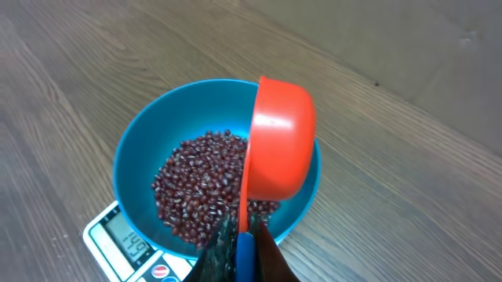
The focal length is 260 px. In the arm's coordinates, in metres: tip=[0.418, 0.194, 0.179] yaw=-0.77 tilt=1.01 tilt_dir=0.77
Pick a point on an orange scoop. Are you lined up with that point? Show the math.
Orange scoop: at (278, 141)
Where the gripper would land if lowered vertically: (238, 278)
Gap right in the picture ≈ 0.012 m
Gap up in the picture ≈ 0.035 m
Picture right, in the arm's axes = (cos(yaw), sin(yaw)) = (cos(-0.77), sin(-0.77)) = (0.718, -0.696)
Picture up, in the arm's axes = (-sin(yaw), cos(yaw)) = (0.696, 0.718)
Move = gap right · picture right + gap up · picture up = 0.012 · (0.718, -0.696) + 0.035 · (0.696, 0.718) = (0.033, 0.017) m
Goal = tip + move = (0.418, 0.194) + (0.033, 0.017) = (0.451, 0.211) m
Length of the move = √(0.033² + 0.017²) = 0.037 m
Lined up (within 0.02 m)? 0.037 ≥ 0.02, so no
